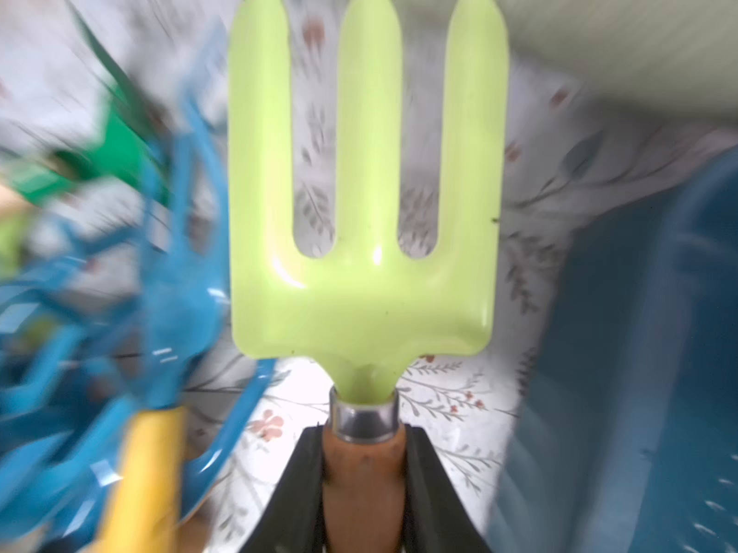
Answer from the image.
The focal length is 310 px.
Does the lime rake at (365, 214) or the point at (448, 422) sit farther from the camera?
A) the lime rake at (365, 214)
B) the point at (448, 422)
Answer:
B
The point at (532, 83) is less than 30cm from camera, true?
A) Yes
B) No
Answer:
A
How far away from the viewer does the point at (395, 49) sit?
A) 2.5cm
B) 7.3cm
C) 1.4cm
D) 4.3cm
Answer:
B
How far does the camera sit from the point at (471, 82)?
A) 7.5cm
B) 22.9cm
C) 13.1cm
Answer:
A
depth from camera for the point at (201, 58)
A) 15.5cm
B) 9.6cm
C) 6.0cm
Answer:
A
